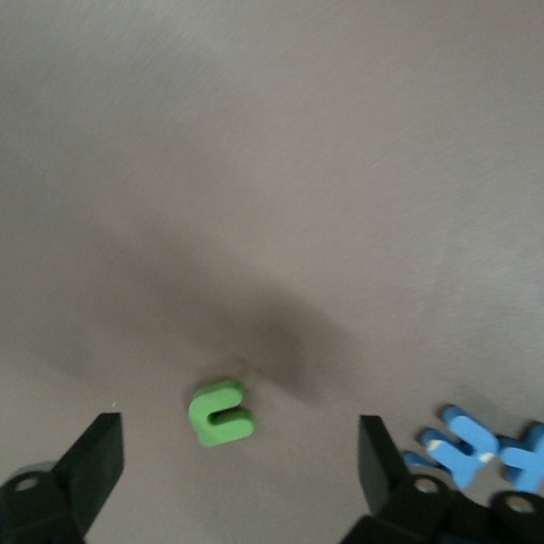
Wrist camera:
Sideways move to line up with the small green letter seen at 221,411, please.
left 9 mm
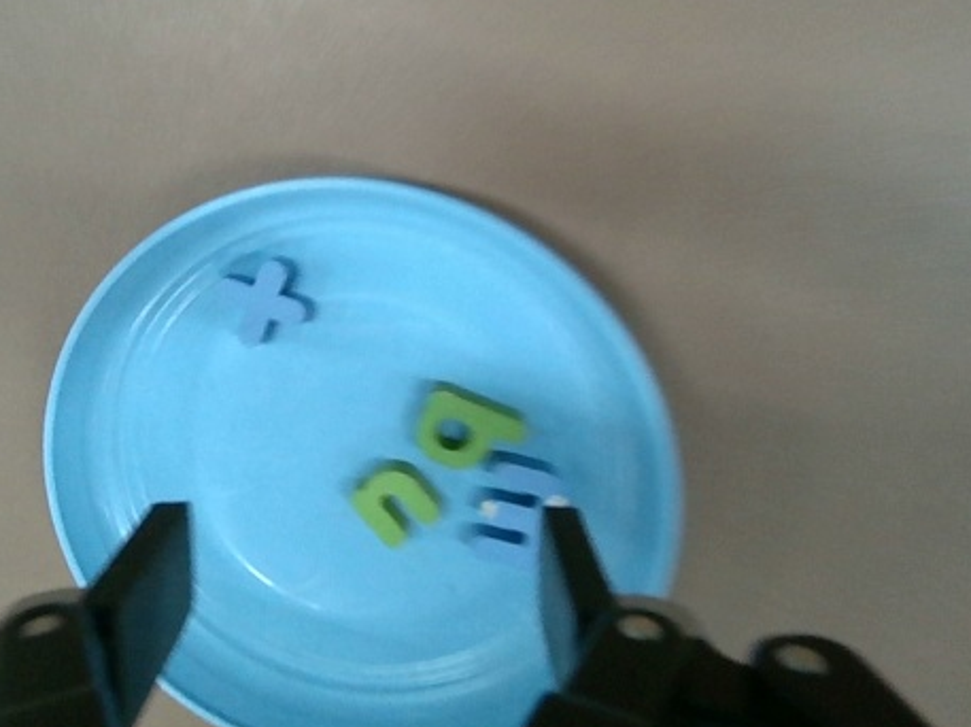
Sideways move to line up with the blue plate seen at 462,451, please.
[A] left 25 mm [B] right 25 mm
B
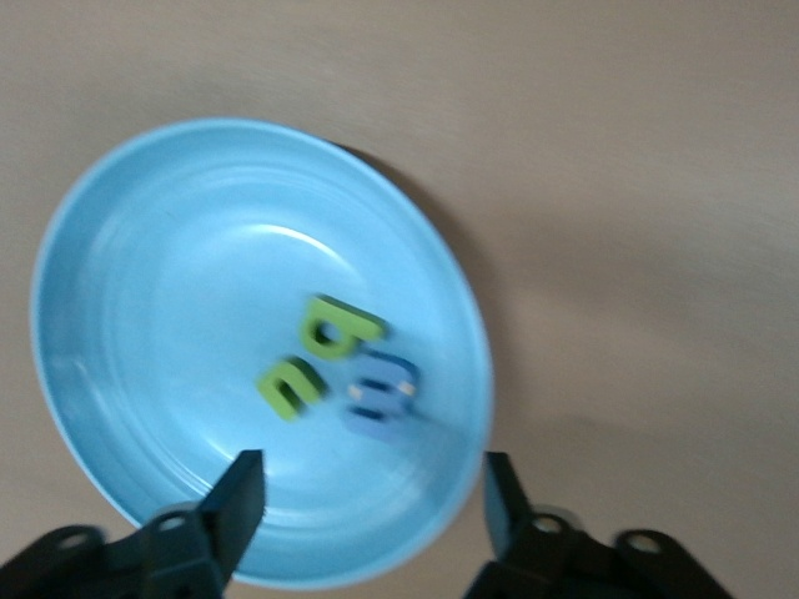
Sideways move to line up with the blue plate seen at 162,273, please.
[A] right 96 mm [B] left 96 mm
B
